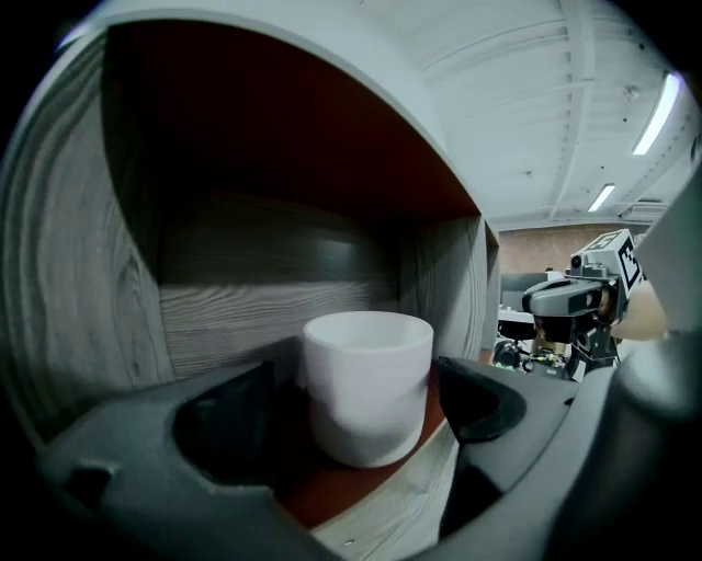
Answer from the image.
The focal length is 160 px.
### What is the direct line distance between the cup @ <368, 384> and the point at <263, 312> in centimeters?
~12.6 cm

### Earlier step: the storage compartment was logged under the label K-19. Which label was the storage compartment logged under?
K-19

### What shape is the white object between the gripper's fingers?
It is roughly cylindrical, with a round open top.

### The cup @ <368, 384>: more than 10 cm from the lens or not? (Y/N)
N

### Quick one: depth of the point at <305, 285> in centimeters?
~17.6 cm

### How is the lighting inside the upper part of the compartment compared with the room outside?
Darker and shadowed

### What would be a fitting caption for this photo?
A robot gripper reaches around a white cup inside a wood-grain cabinet.

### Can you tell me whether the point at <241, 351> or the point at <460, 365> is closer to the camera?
the point at <460, 365>

